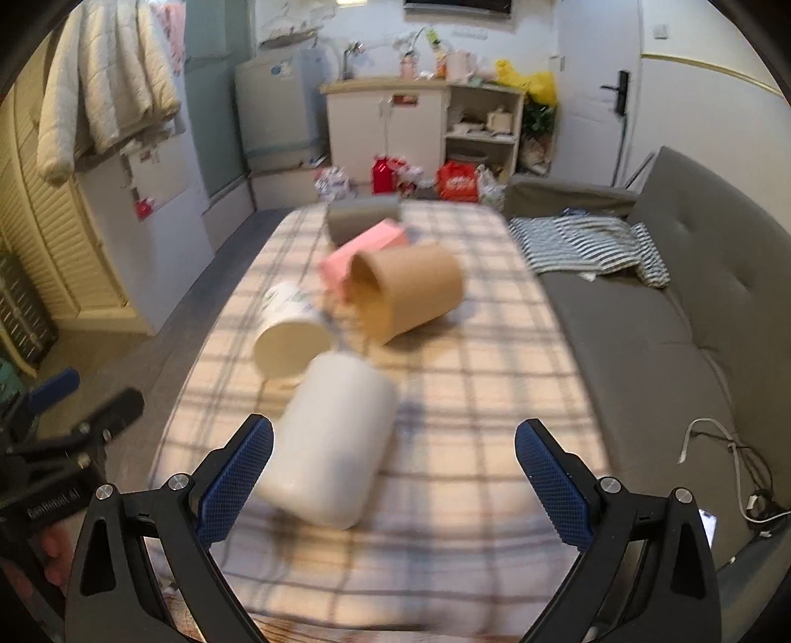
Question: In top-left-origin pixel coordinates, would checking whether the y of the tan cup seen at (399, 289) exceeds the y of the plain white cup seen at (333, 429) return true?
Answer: No

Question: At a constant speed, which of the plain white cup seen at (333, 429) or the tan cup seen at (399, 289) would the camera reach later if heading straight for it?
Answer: The tan cup

